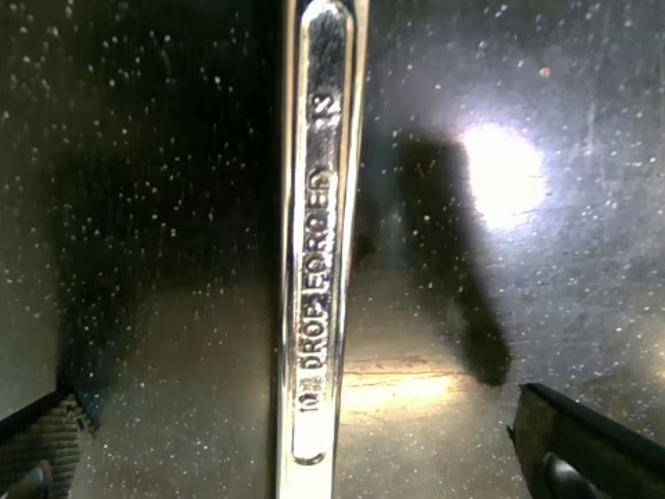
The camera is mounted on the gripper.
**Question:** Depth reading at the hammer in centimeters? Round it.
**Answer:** I can't spot any hammer.

